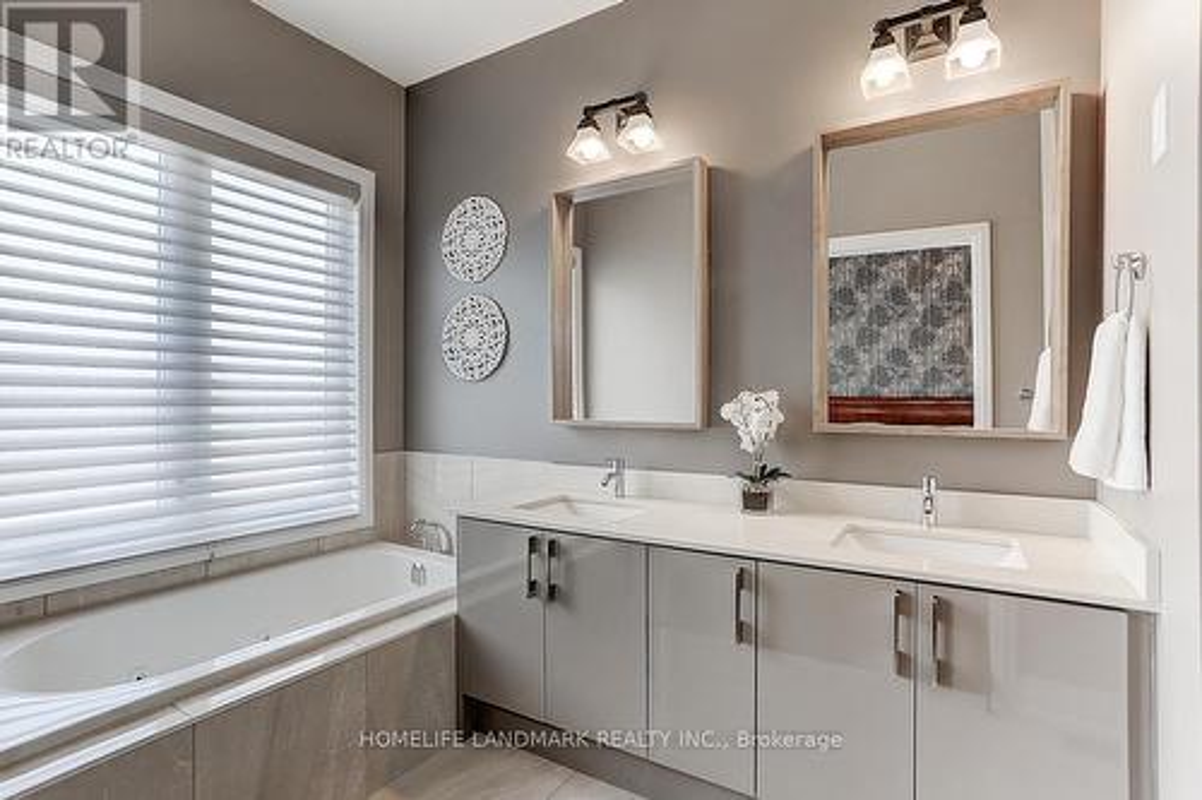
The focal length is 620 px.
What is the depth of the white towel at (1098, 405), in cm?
133.7
